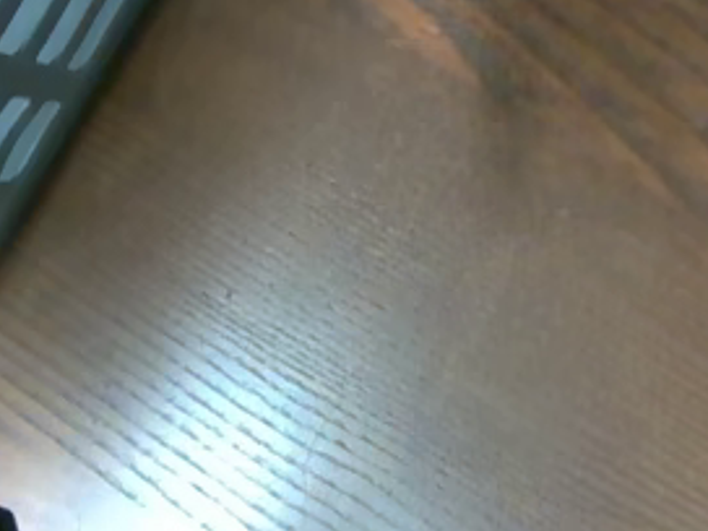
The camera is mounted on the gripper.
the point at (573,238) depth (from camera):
0.277 metres
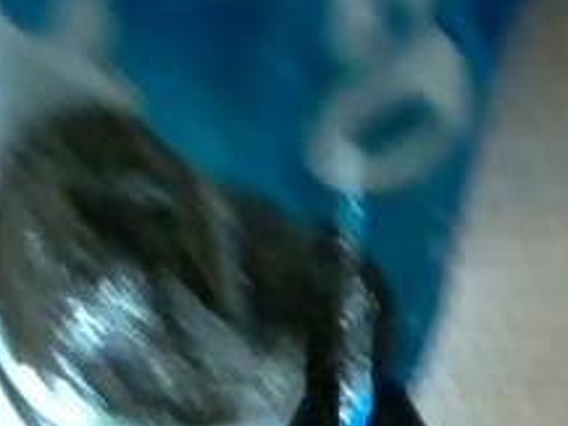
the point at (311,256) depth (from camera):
0.090 metres
